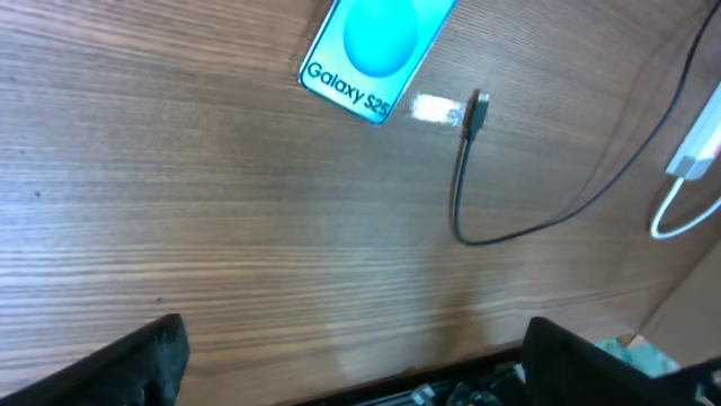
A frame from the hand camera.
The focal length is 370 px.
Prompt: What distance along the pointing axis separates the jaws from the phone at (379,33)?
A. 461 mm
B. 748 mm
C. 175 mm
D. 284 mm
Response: C

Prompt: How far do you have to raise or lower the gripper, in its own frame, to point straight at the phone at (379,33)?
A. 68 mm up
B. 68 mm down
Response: A

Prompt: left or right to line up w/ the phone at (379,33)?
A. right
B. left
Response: A

